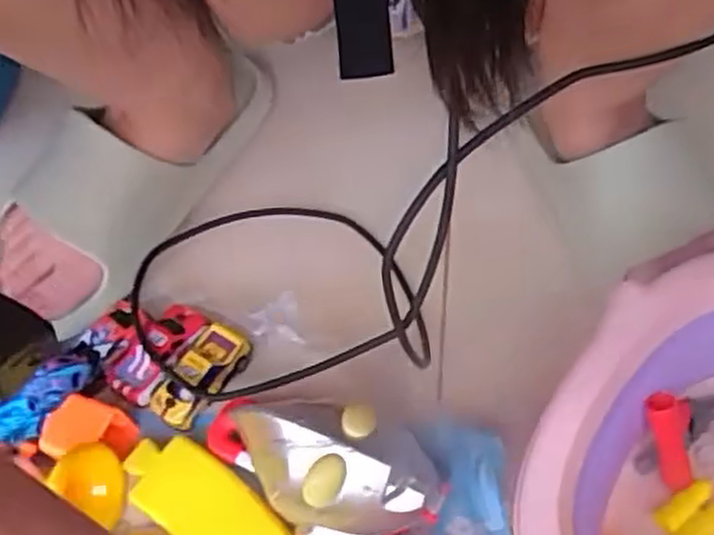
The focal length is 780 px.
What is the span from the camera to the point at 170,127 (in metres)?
0.517

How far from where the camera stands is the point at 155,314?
0.520 meters

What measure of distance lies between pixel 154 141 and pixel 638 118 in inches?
12.14

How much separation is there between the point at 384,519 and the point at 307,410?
0.230 feet

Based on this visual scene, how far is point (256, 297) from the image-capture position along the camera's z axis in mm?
540

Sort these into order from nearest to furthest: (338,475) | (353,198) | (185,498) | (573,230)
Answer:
(338,475) → (185,498) → (573,230) → (353,198)

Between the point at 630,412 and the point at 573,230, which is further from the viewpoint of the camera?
the point at 573,230

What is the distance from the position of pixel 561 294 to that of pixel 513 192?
3.27 inches

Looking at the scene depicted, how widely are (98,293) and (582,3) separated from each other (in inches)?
13.98

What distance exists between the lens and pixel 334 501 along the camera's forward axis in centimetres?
39.5

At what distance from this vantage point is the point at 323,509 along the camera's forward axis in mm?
399

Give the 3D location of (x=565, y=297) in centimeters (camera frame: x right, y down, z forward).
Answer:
(13.8, 2.0, 50.4)

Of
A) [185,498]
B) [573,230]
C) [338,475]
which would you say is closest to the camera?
[338,475]

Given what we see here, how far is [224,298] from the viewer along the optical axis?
21.08 inches

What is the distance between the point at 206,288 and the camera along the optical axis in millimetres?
536

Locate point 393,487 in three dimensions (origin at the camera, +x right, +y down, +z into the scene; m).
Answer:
(0.019, 0.113, 0.387)

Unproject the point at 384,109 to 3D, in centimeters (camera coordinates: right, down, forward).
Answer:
(2.5, -12.4, 65.4)

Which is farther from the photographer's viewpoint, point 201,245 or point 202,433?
point 201,245

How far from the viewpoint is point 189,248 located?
1.799 feet

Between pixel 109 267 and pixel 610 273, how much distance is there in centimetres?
32.2

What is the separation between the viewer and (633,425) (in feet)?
1.368

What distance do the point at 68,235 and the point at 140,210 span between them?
47 mm

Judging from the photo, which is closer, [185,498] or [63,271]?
[185,498]
